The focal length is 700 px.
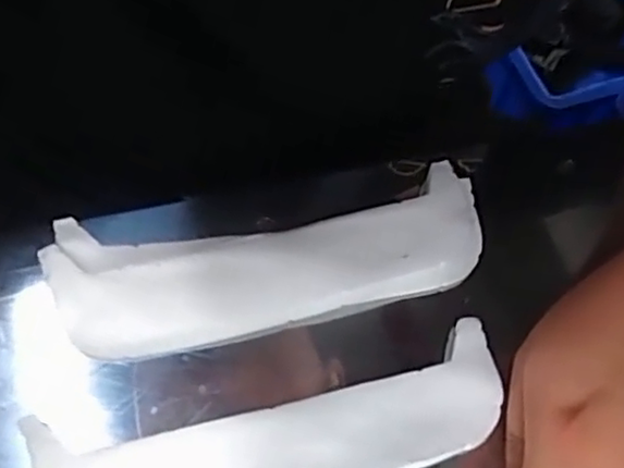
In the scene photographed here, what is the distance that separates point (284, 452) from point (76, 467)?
83 mm

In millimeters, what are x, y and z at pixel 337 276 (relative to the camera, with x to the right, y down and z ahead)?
(11, 19, 311)

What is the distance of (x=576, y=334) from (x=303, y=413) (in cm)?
11.1

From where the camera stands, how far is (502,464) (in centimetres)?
29.0

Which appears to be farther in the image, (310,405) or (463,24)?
(463,24)

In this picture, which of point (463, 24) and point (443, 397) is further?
point (463, 24)

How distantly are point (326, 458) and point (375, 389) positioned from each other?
36mm

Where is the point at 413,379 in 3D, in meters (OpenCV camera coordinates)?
(0.043, 0.062, 0.297)

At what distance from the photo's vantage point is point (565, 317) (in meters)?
0.282

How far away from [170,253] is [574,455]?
181 mm

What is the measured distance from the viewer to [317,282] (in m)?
0.309

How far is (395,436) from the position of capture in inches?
11.22

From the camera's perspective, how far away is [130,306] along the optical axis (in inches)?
11.55

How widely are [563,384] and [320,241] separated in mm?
118

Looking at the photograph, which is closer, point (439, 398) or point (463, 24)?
point (439, 398)

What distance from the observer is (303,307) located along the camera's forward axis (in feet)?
1.001

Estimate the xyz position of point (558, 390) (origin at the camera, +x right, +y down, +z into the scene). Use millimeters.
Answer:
(89, 57, 259)

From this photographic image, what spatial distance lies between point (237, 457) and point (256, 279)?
0.077 meters

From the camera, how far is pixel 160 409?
0.943 feet

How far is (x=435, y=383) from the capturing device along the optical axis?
0.297m

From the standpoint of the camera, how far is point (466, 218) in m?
0.337
